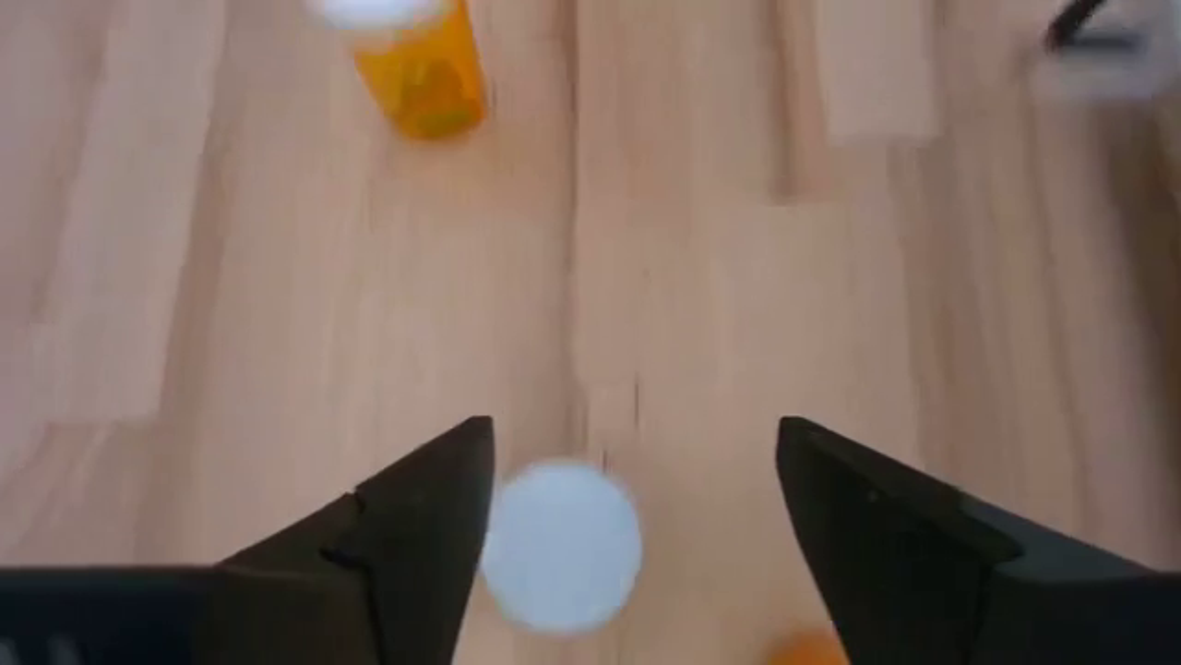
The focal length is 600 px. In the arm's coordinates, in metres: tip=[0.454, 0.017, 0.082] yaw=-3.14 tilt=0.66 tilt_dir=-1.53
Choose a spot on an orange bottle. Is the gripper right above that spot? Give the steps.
Orange bottle: pixel (416, 56)
Spot straight below the gripper: (628, 473)
Offset right in the picture ~ -0.064 m
Offset up in the picture ~ 0.117 m
Picture right, in the arm's axes = (cos(yaw), sin(yaw)) = (cos(-3.14), sin(-3.14)) = (-1.000, -0.002)
Picture up, in the arm's axes = (-sin(yaw), cos(yaw)) = (0.002, -1.000)
Move = offset right * picture right + offset up * picture up = -0.064 * (-1.000, -0.002) + 0.117 * (0.002, -1.000) = (0.064, -0.117) m
New position = tip + move = (0.454, 0.017) + (0.064, -0.117) = (0.518, -0.100) m
Distance to move = sqrt(0.064**2 + (-0.117)**2) = 0.133 m
Lined up (within 0.02 m)? 0.133 >= 0.02, so no
